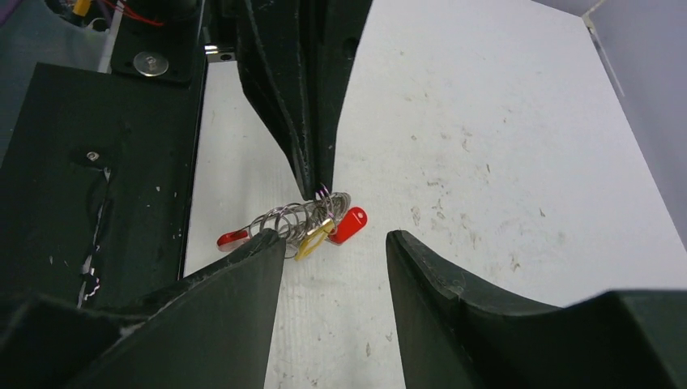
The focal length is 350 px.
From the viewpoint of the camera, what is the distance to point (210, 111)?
34.7 centimetres

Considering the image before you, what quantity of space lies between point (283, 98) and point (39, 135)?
255mm

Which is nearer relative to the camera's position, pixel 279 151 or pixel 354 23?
pixel 354 23

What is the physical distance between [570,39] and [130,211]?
79.8 cm

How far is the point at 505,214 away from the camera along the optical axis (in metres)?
0.431

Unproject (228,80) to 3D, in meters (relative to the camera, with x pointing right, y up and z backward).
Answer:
(-0.118, 0.119, -0.369)

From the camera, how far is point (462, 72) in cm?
51.5

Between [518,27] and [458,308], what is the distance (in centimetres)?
70.6

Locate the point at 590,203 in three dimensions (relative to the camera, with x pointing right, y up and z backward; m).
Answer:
(0.358, -0.014, -0.498)

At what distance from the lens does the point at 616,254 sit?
1.559 feet

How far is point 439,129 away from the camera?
450 mm

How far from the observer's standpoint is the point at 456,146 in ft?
1.474

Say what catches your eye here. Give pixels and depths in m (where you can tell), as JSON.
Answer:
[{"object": "yellow key", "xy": [313, 239], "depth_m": 0.205}, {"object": "coil", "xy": [299, 220]}]

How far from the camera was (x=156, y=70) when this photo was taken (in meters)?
0.338

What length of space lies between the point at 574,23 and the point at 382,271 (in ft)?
2.352

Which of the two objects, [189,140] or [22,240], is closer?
[22,240]

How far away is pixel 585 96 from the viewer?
0.614 metres

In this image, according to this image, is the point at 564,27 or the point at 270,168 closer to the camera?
the point at 270,168
